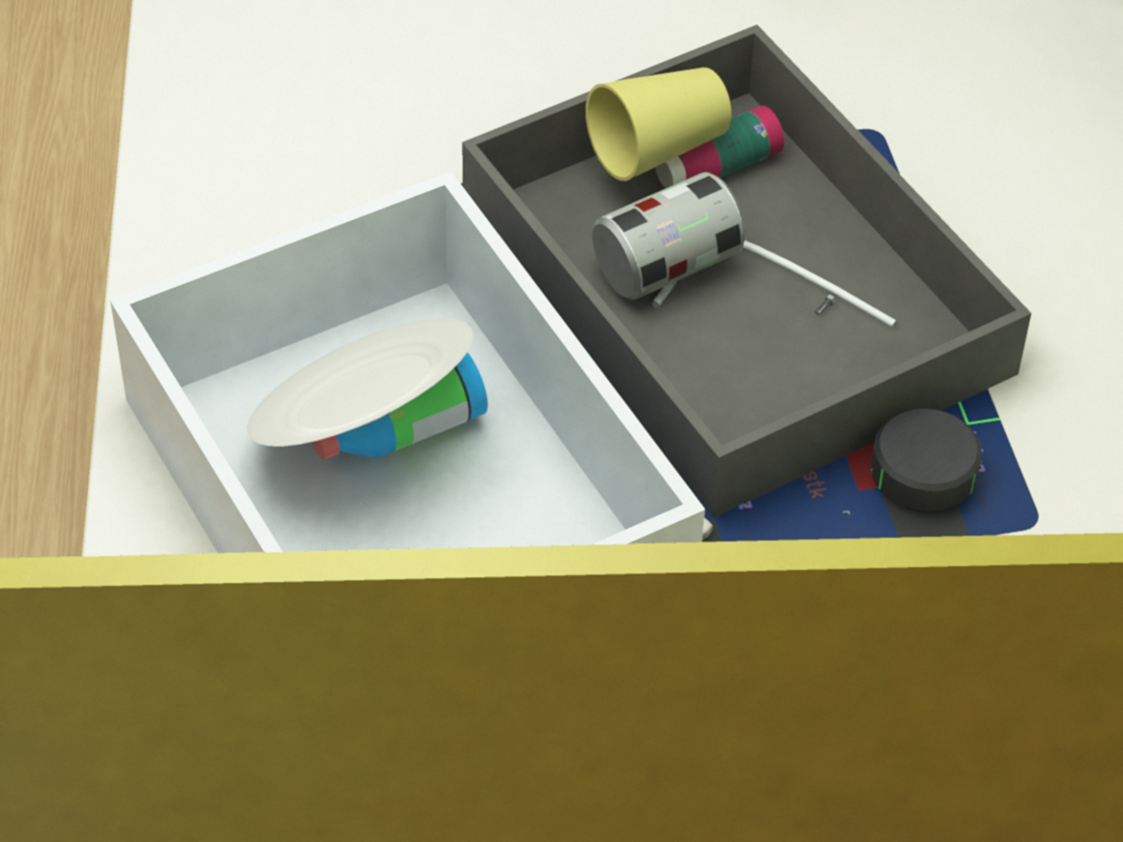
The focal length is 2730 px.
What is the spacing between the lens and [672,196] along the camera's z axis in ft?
7.435

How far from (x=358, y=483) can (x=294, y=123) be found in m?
0.420

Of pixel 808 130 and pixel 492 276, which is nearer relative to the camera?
pixel 492 276

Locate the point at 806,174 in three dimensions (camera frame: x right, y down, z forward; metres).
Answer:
(0.215, -0.216, 2.399)

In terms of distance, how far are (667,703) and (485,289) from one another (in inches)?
28.93

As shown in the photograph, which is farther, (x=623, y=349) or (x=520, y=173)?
(x=520, y=173)

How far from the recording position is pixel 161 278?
7.580 feet

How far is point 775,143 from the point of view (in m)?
2.384

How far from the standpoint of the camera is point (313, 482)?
7.107ft

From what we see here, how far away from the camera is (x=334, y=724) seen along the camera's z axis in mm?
1555

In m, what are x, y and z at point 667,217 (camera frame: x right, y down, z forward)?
(0.087, -0.168, 2.252)

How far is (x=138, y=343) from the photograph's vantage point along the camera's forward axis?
6.894ft

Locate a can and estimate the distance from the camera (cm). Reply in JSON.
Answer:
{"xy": [926, 459], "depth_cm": 215.0}

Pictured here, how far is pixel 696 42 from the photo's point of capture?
251.3 cm

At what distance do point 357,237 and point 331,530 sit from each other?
246 millimetres

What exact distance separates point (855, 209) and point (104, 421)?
672mm

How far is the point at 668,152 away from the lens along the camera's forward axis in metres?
2.306

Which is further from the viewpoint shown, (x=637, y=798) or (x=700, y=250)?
(x=700, y=250)
